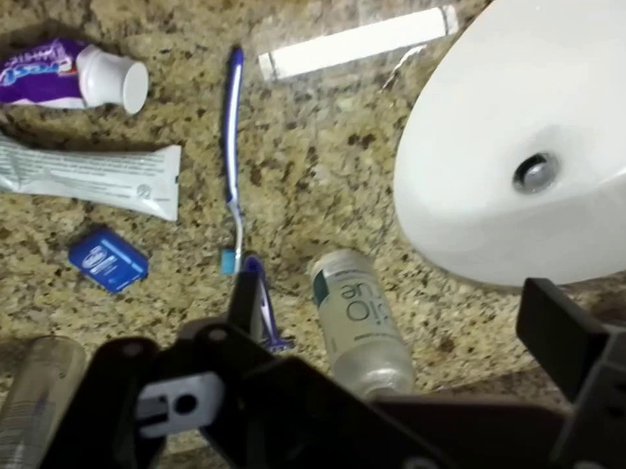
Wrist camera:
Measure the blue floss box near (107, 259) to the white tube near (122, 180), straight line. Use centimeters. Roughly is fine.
approx. 8cm

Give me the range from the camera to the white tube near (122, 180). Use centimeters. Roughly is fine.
approx. 32cm

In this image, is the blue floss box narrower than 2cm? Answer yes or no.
no

